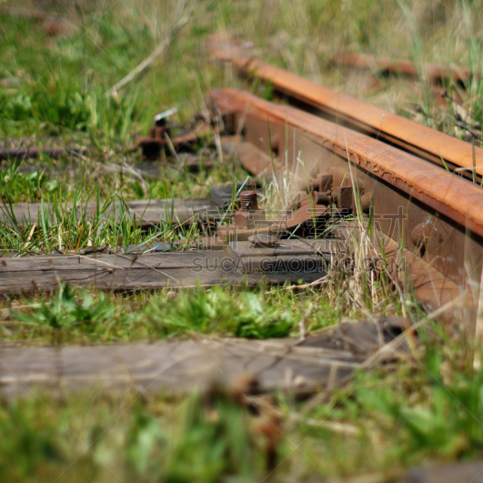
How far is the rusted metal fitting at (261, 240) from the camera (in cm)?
234.6
